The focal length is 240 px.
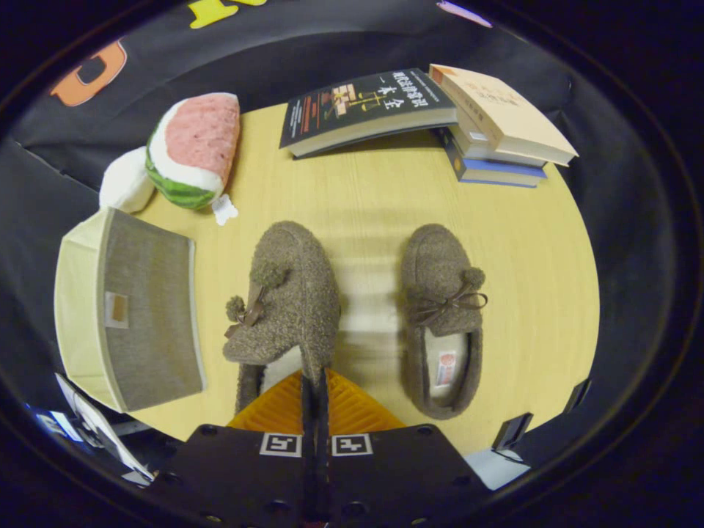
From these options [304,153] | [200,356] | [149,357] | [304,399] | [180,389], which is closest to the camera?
[304,399]

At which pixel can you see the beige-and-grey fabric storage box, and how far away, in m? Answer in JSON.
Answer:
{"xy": [130, 308], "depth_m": 0.173}

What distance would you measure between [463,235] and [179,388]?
45.3 cm

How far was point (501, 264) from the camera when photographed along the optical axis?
0.27 metres

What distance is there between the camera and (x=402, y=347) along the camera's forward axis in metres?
0.26

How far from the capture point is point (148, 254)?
0.22 meters

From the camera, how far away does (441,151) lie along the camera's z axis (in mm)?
333

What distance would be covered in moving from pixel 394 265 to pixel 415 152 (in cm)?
22.4

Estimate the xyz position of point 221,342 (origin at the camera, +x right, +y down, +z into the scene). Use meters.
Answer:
(-0.177, 0.126, 0.272)

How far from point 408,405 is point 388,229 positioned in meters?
0.26

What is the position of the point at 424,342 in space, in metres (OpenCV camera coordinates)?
(0.074, 0.087, 0.214)

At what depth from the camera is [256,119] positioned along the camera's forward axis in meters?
0.39

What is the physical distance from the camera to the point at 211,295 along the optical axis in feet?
0.96

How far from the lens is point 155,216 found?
0.35 meters

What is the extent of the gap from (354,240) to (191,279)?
0.845 ft

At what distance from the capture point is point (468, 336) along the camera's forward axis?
210 millimetres

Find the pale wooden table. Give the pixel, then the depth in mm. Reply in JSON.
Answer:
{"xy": [361, 198], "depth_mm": 319}

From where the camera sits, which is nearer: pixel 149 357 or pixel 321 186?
pixel 149 357

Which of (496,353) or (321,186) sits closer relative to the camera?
(496,353)
